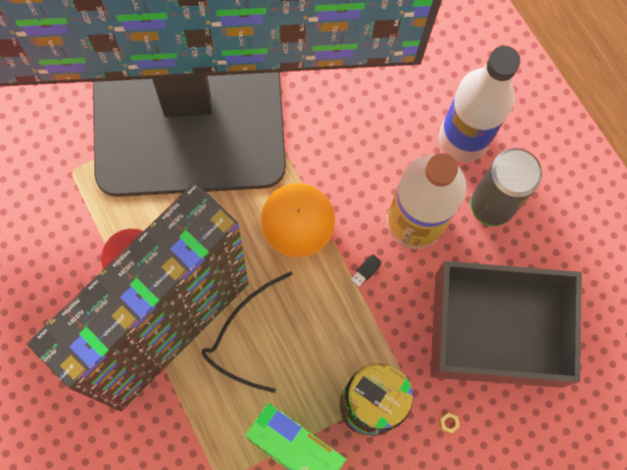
Tell me the distance from the camera to the bottle located at (x=425, y=200). [millimetres] Format: JSON Answer: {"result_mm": 1030}
How far back from the lens is the monitor located at (x=177, y=61)? [millimetres] Format: JSON Answer: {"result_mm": 1023}
How much distance lies between pixel (x=420, y=359) and the bottle located at (x=425, y=200), point to point? [millimetres] Format: JSON Answer: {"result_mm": 215}
how far is the jar located at (x=375, y=399) from pixel (x=123, y=195) in real life
[millimetres] Format: JSON Answer: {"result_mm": 388}
